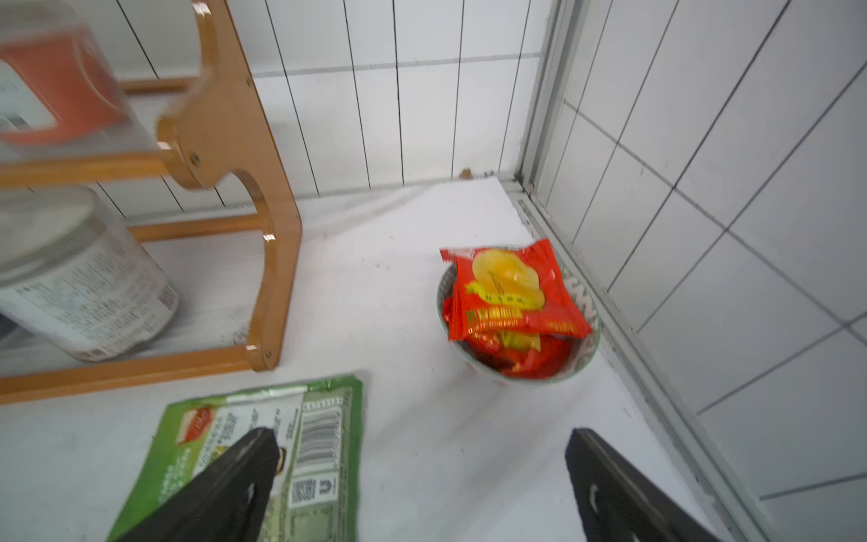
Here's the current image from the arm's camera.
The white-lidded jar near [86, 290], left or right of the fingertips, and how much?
left: 232 mm
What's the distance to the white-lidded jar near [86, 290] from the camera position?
206 mm
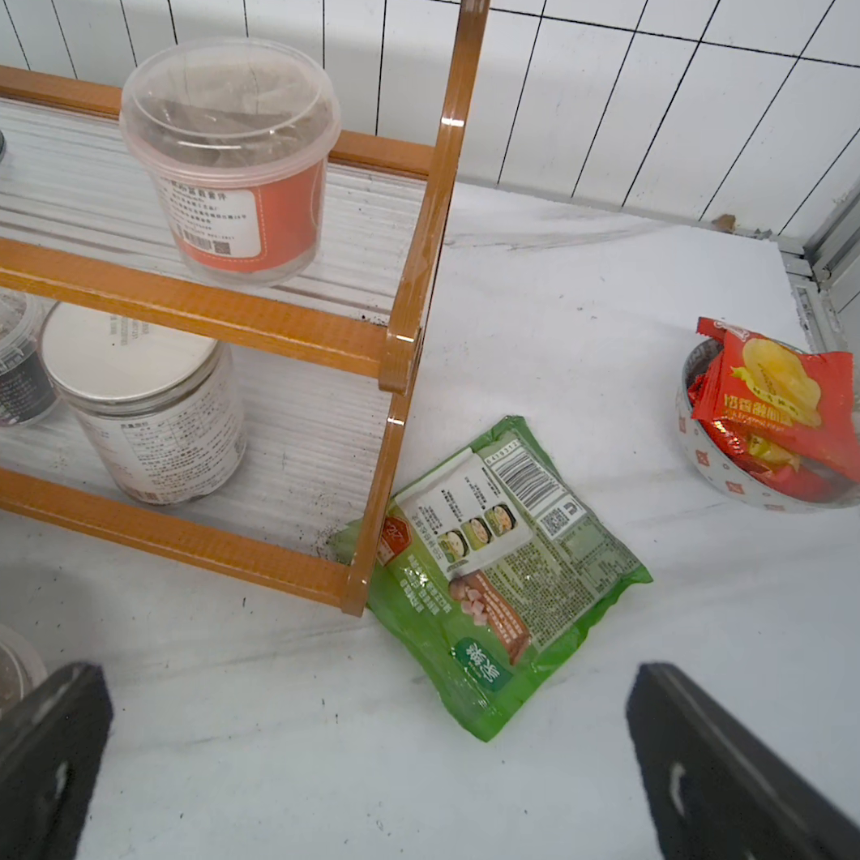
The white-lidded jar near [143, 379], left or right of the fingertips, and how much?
left: 105 mm
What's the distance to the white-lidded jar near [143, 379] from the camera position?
246 mm
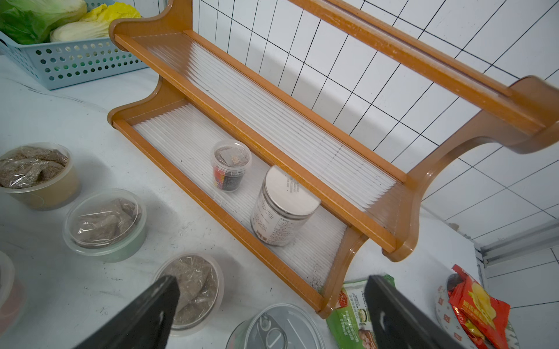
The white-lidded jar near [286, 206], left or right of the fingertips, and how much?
right: 15 mm
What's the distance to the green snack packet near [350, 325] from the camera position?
286 mm
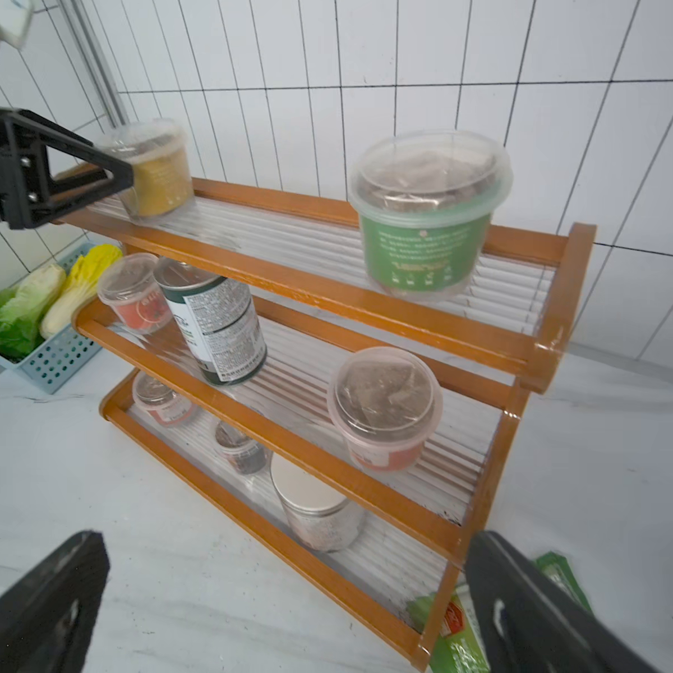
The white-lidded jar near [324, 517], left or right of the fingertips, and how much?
right: 30 mm
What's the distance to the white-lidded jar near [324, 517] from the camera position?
332 mm
